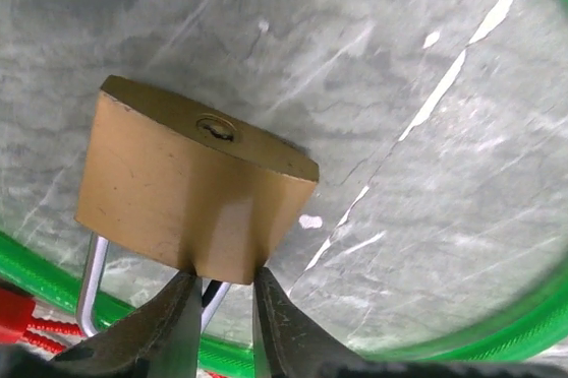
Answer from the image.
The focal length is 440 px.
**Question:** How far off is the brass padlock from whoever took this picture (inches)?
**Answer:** 4.4 inches from the camera.

